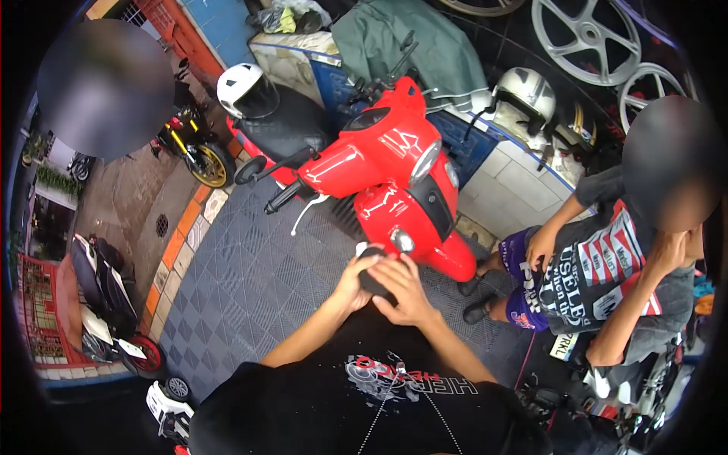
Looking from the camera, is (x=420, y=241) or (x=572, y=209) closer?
(x=572, y=209)

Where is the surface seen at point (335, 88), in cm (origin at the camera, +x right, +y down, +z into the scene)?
(-17.7, -83.7, 122.3)

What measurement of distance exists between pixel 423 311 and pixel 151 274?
2950 millimetres

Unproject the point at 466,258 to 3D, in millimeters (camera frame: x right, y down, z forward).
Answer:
(454, 135, 977)

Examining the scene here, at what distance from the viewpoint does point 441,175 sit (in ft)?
2.375

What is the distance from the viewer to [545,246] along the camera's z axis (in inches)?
20.88

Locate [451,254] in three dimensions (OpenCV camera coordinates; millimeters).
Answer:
(376, 116, 966)

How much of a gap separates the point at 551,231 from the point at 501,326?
1081 millimetres

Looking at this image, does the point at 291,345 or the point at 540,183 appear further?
the point at 540,183

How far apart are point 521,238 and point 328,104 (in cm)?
134.7

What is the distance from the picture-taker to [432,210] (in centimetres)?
71.2

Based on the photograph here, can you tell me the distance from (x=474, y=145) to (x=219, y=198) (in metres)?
1.990

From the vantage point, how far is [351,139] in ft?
1.735

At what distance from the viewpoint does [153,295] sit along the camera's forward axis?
1.749 metres

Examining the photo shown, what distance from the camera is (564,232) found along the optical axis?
490mm

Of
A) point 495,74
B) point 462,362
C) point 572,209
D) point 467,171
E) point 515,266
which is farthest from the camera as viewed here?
point 467,171

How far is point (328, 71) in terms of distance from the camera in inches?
42.33

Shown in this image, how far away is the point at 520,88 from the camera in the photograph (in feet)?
1.850

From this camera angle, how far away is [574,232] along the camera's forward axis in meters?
0.456

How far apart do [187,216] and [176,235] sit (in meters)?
0.246

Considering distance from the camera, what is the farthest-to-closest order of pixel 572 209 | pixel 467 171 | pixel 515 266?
pixel 467 171 → pixel 515 266 → pixel 572 209

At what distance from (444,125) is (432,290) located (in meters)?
1.012
